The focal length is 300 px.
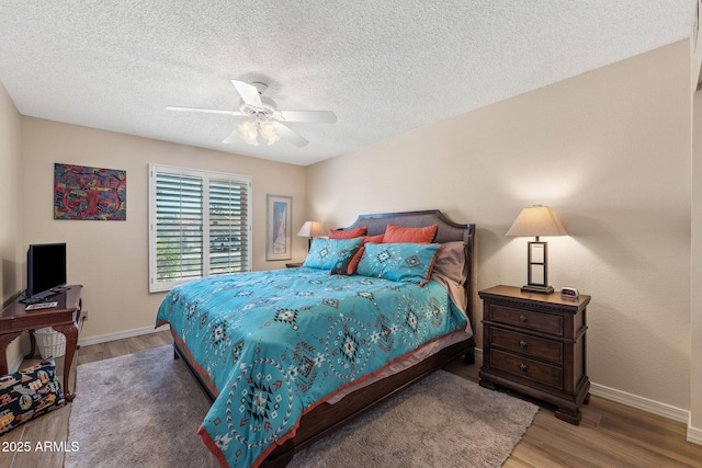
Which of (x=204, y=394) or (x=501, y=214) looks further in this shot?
(x=501, y=214)

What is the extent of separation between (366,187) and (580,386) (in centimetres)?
306

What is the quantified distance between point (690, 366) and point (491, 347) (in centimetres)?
113

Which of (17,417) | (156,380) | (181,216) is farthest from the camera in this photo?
(181,216)

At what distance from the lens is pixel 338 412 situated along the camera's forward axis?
5.76 ft

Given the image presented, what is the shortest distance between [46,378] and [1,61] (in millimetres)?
2289

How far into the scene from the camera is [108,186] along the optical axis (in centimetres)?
353

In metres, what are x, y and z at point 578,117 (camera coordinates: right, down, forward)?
(1.81, -0.93, 2.39)

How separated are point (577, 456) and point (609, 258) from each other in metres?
1.39

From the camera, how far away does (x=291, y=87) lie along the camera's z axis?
99.0 inches

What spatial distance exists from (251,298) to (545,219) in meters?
2.21

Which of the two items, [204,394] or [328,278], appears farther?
[328,278]

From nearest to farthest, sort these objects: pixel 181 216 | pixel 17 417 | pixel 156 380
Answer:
1. pixel 17 417
2. pixel 156 380
3. pixel 181 216

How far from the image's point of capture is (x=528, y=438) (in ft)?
5.92

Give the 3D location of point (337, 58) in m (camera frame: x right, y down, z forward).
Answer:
(-0.10, -1.25, 2.14)

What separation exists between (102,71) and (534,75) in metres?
3.34

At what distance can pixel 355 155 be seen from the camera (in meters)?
4.41

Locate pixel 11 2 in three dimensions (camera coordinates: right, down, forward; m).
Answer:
(-1.82, -1.24, 1.61)

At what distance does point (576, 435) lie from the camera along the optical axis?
72.1 inches

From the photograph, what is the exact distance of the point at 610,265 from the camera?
2.25 metres

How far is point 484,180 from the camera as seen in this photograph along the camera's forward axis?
2.98 m

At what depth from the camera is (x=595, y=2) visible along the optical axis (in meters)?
1.64
